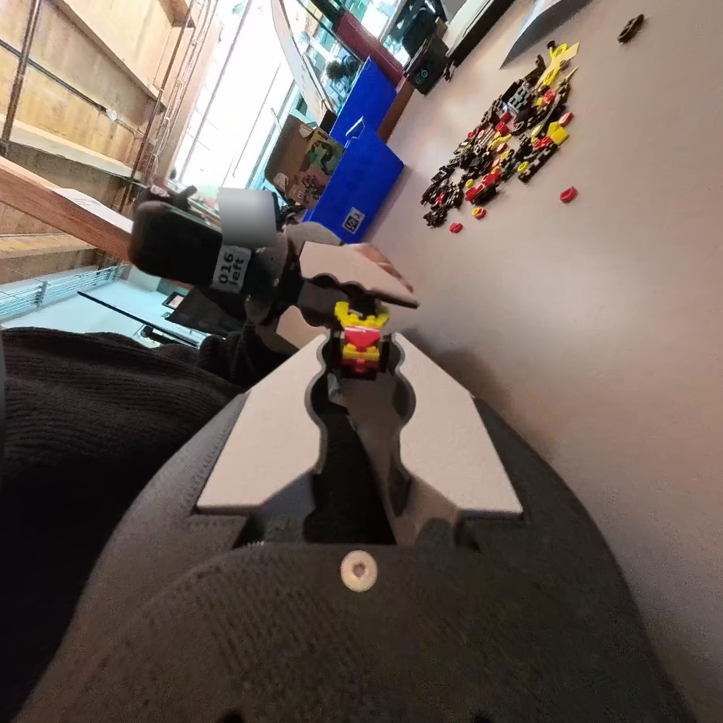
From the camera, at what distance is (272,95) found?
4.769 metres

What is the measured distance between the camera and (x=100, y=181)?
14.474 feet

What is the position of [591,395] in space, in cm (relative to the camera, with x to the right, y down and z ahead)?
(10.2, 1.5, 13.5)

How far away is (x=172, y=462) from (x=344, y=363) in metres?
0.077

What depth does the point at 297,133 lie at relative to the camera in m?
0.643

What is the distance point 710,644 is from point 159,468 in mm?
274

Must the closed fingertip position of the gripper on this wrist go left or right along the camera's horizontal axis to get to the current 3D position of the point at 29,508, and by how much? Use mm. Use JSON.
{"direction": "left", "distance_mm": 177}

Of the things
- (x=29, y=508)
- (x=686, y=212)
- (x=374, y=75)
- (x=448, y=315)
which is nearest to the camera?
(x=686, y=212)

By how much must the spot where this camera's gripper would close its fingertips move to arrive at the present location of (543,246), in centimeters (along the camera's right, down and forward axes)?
(11.7, -5.9, 4.1)

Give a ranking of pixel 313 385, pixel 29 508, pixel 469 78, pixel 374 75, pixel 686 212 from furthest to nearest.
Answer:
pixel 374 75 > pixel 469 78 > pixel 29 508 > pixel 686 212 > pixel 313 385

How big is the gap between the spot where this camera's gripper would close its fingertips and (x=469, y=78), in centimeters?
53.0

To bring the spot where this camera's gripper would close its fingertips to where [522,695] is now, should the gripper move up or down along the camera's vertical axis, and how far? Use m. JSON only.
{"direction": "down", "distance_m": 0.057}

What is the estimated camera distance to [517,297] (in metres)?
0.195

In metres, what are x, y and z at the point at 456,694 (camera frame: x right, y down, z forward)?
(0.012, 0.042, 0.038)

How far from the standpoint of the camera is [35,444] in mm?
180

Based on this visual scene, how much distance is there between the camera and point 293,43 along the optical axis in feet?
3.486

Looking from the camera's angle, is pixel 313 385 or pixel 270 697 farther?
pixel 313 385

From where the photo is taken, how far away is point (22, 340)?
0.253 m

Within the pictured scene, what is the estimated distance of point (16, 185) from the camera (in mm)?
1486

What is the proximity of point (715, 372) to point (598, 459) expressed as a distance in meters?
0.048

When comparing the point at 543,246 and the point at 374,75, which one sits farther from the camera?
the point at 374,75

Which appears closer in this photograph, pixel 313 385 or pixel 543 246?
pixel 313 385

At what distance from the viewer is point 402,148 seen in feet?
2.064

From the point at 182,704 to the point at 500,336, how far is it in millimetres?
201

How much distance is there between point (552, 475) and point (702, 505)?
70mm

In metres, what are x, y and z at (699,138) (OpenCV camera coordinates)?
(0.157, -0.104, 0.141)

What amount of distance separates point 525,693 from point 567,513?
3.4 cm
